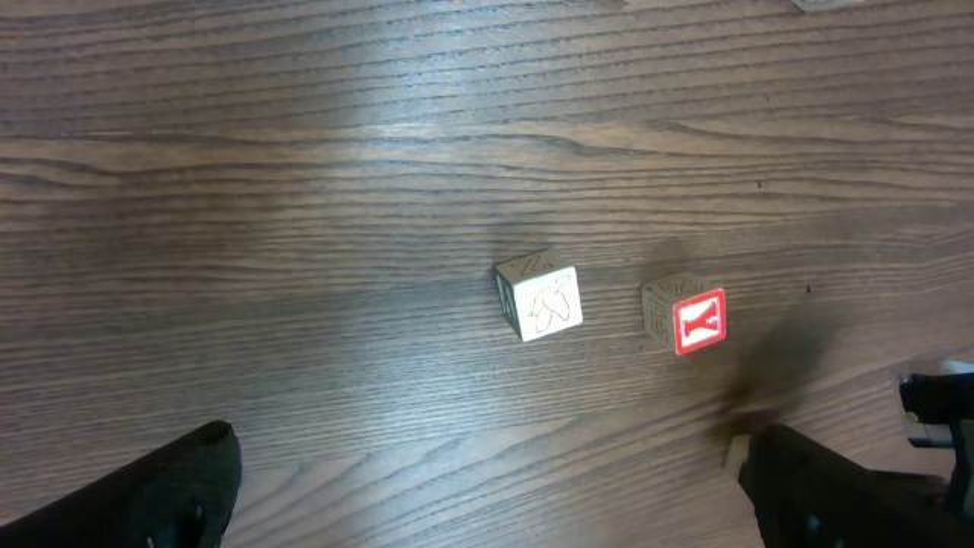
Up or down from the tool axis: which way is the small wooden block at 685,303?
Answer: Down.
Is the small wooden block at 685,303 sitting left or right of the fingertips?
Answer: Right.
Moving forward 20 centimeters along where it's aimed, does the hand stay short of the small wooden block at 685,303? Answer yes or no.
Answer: No.
